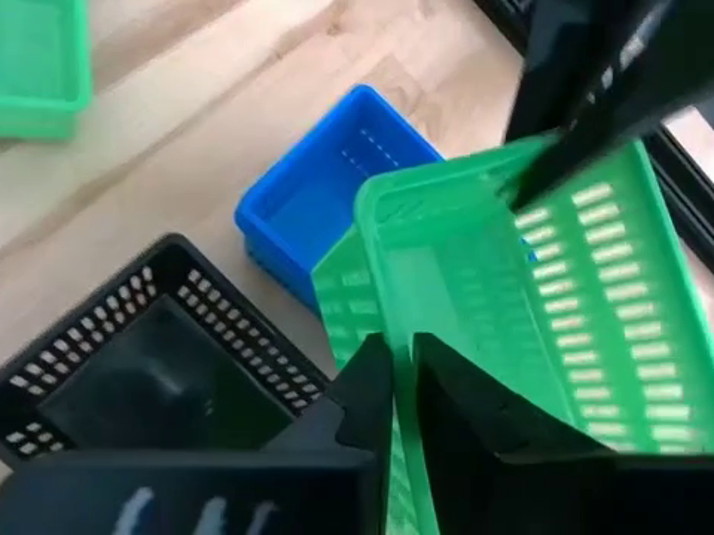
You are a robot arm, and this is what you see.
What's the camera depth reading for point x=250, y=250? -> The distance between the lens and point x=250, y=250 is 274 mm.
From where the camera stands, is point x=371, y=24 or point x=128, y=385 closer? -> From the camera's viewpoint, the closer of point x=371, y=24 and point x=128, y=385 is point x=128, y=385.
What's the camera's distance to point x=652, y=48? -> In camera coordinates, point x=652, y=48 has a depth of 109 mm.
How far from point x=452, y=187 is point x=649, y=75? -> Point x=452, y=187 lies at a distance from point x=649, y=75 of about 50 mm.
